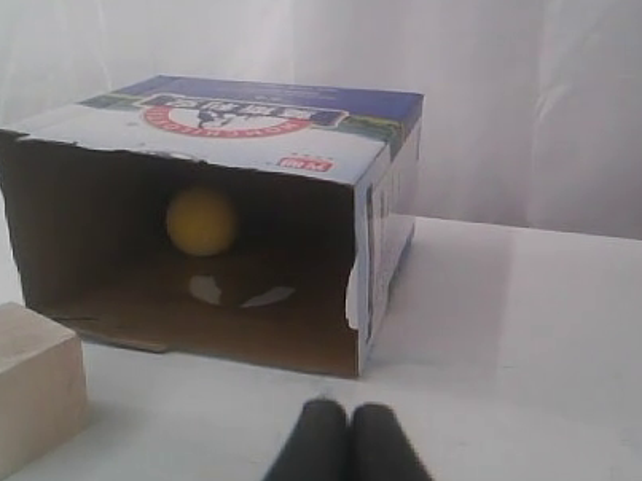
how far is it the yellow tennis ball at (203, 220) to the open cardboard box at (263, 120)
13.2 cm.
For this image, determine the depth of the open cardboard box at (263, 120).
56.3 cm.
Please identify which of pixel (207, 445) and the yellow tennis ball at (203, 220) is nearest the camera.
Pixel (207, 445).
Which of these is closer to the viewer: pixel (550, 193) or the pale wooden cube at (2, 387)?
The pale wooden cube at (2, 387).
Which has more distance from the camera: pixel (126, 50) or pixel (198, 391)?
Pixel (126, 50).
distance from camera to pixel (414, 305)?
59.0 cm.
